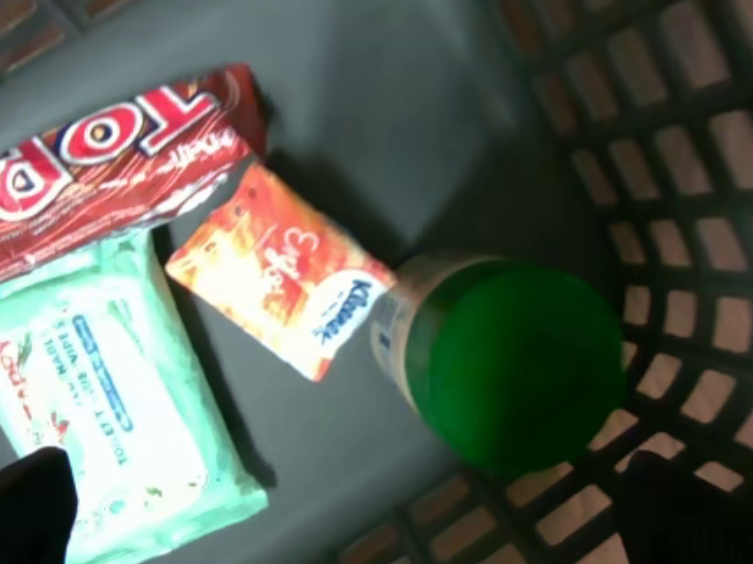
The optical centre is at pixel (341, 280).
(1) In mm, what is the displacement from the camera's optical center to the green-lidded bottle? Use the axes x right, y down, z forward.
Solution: (52, 24, 173)
